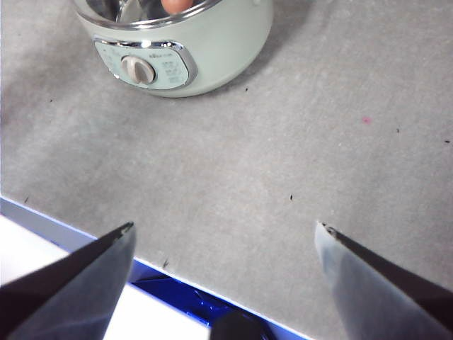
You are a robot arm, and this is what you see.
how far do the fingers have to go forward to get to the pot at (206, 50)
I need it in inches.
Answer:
10in.
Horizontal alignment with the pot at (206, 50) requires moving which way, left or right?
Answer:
Left.
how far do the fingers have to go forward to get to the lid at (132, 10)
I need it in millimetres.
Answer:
369mm.
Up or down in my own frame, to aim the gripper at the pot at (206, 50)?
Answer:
Up.
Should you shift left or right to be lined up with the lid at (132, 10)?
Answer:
Left.
